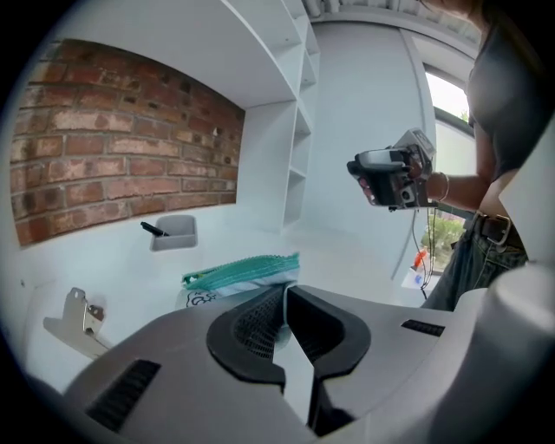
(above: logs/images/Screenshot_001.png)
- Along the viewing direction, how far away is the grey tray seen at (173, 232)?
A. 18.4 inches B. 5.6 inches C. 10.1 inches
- C.
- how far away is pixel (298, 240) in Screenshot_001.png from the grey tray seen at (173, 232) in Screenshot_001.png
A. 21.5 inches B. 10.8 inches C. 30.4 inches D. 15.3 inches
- D.
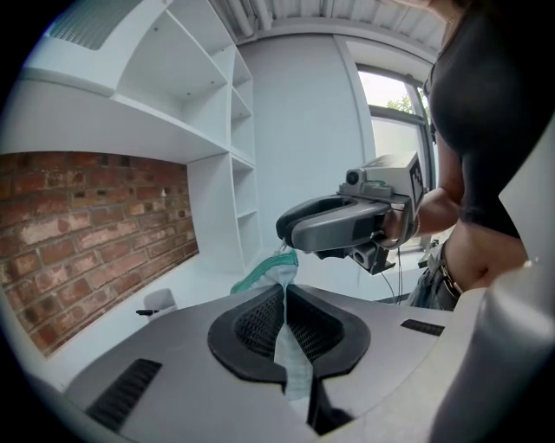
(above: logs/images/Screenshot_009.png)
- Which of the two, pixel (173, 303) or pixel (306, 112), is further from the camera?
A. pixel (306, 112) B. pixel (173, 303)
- A.
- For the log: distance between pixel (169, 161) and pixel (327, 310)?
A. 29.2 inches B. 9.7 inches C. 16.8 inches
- A.
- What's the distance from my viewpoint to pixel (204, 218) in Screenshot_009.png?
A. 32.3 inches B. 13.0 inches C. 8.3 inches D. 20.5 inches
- D.
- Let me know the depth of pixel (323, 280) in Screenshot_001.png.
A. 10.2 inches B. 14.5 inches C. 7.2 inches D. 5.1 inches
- A.
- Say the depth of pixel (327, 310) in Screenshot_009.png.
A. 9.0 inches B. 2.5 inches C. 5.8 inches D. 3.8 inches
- B.
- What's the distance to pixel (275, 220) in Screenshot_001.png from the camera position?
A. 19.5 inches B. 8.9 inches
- A.
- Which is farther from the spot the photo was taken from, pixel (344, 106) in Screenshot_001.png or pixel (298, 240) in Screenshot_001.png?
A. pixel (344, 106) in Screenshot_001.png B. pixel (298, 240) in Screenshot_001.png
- A.
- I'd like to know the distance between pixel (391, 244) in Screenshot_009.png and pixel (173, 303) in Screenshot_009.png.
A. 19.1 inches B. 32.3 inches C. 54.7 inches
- A.
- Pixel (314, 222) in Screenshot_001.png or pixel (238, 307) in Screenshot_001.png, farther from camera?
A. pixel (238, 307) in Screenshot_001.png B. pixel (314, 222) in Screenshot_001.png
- B.
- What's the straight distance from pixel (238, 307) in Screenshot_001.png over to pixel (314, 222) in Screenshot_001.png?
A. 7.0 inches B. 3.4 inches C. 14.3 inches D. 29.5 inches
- D.
